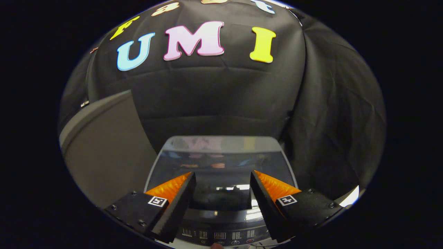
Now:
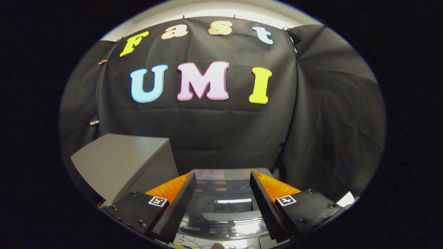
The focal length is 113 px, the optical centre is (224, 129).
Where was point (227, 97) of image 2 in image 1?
[222, 52]
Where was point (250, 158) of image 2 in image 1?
[252, 127]
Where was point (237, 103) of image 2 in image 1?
[235, 59]
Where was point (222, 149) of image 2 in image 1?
[218, 115]
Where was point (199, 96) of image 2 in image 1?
[189, 53]
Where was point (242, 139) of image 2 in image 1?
[243, 103]
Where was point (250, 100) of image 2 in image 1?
[251, 57]
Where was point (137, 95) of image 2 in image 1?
[122, 65]
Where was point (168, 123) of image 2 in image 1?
[155, 87]
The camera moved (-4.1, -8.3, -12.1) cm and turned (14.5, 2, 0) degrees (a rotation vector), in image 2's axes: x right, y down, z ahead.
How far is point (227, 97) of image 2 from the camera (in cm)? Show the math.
In image 1: (222, 52)
Lens distortion: too large to triangulate
Depth by eye ~ 61.8 cm
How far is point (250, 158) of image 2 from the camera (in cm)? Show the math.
In image 1: (252, 127)
Lens distortion: too large to triangulate
Depth by eye ~ 80.0 cm
